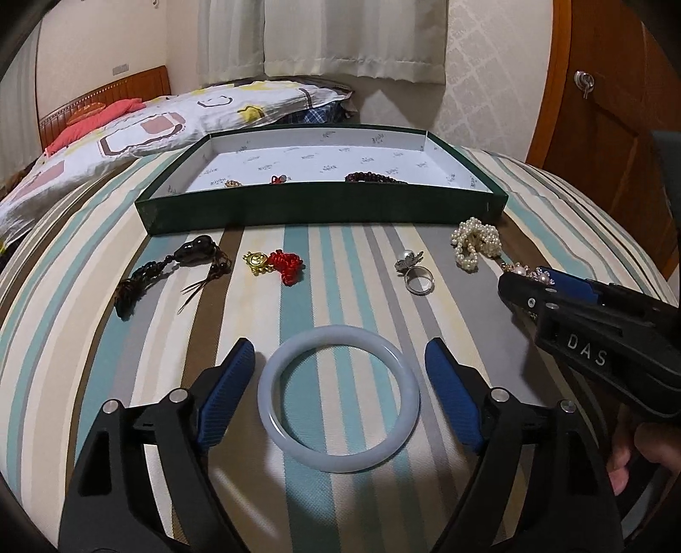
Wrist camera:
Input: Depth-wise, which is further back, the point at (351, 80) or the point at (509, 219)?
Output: the point at (351, 80)
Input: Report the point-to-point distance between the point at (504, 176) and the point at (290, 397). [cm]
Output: approx. 43 centimeters
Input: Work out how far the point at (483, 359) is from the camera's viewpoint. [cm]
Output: approx. 12 centimeters
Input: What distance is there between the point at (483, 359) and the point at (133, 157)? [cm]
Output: approx. 72 centimeters
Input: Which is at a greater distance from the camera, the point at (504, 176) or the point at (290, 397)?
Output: the point at (504, 176)
